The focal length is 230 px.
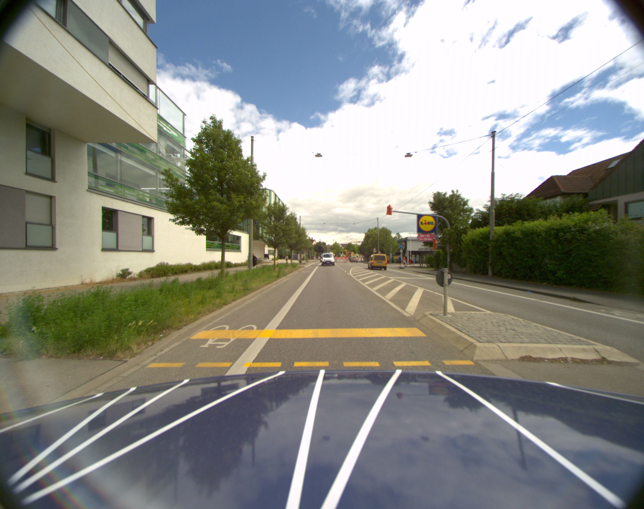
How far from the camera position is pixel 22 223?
8623mm

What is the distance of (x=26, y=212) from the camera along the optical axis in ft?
29.1

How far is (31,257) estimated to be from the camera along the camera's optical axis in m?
8.92

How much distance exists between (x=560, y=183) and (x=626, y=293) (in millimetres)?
18096

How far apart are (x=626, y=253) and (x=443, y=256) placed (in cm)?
1395

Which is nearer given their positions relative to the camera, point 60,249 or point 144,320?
point 144,320

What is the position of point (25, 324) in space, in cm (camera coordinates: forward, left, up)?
(421, 555, -126)

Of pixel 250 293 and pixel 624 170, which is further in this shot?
pixel 624 170

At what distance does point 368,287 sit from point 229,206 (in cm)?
722

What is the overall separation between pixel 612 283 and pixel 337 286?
1153 centimetres

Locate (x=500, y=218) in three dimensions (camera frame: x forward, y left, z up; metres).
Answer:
(18.66, -14.62, 3.19)

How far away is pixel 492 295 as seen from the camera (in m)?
9.26

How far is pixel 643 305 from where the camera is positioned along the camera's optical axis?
7373mm

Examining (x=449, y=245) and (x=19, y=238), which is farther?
(x=449, y=245)

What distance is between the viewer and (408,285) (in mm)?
11853

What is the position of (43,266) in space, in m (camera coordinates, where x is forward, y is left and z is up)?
(9.29, 11.50, -0.37)

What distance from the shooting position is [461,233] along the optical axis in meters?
19.9

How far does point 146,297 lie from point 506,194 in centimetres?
2458

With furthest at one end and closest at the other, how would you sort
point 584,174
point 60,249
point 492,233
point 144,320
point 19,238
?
point 584,174
point 492,233
point 60,249
point 19,238
point 144,320

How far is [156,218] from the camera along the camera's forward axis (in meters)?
15.4

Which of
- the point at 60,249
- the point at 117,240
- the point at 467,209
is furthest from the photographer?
the point at 467,209

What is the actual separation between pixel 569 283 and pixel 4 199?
77.8 ft

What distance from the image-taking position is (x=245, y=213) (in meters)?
9.51
